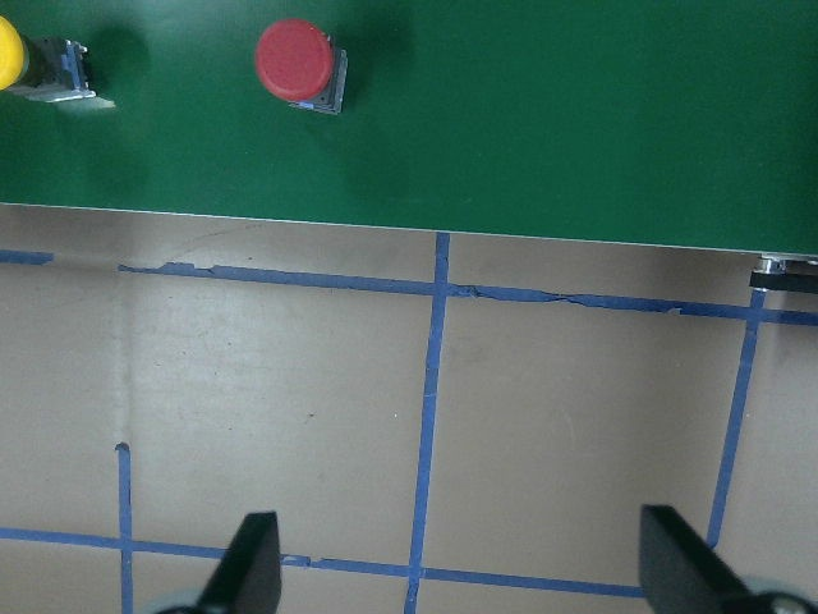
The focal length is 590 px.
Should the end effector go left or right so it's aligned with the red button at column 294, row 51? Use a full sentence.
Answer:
With respect to the fingers, the red button at column 294, row 51 is located on the left.
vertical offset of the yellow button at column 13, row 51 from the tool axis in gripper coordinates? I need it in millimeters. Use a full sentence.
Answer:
The up/down offset of the yellow button at column 13, row 51 from the tool axis, in the gripper's own frame, is 170 mm up.
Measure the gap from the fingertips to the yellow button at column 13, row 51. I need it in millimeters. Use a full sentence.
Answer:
Measured from the fingertips, the yellow button at column 13, row 51 is 314 mm away.
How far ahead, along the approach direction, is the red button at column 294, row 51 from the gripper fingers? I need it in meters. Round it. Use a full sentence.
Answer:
The approach depth from the fingertips to the red button at column 294, row 51 is about 0.16 m.
